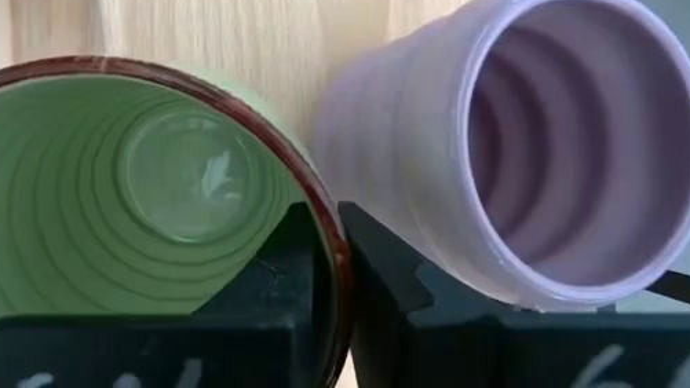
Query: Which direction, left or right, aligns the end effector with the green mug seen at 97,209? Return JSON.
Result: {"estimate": "left"}
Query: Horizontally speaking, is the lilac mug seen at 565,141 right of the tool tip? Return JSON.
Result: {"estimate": true}
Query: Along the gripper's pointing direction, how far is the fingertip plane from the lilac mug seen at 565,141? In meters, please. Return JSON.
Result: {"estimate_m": 0.035}
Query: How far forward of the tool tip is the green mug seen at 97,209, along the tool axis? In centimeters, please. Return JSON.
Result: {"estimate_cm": 3.8}
